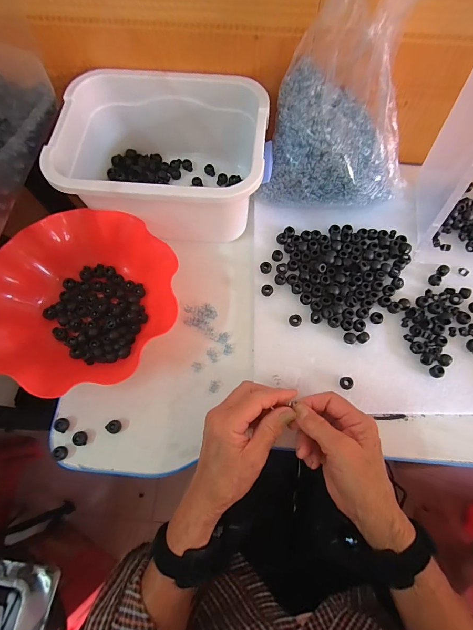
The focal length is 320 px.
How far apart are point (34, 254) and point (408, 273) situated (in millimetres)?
497

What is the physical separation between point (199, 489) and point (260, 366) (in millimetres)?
156

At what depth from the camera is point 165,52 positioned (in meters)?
0.411

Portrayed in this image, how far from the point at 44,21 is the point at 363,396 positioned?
56.7 centimetres

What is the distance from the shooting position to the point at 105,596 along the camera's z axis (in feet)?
1.038

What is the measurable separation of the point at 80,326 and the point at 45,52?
33.9 cm

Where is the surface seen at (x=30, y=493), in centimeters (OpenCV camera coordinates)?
(-56.0, 48.9, 87.0)

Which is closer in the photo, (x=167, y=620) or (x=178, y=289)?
(x=167, y=620)

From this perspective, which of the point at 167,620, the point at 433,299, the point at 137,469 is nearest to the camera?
the point at 167,620

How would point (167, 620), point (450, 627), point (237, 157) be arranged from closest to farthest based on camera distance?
point (450, 627) → point (167, 620) → point (237, 157)

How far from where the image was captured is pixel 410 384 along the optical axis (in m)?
0.376

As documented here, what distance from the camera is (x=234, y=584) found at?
0.391m

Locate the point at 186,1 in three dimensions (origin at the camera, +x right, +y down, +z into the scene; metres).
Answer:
(-0.054, -0.344, 0.363)

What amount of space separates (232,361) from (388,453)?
215mm

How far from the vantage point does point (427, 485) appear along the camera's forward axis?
3.047ft

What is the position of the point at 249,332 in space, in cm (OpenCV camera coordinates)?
(1.8, 2.3, 41.3)

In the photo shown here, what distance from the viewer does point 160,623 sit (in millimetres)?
279

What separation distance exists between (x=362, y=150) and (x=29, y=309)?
1.593 ft

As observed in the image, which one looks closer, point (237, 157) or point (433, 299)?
point (433, 299)

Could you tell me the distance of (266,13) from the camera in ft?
1.167

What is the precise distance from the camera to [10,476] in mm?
841

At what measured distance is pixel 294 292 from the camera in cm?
41.8

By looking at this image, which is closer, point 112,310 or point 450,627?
point 450,627
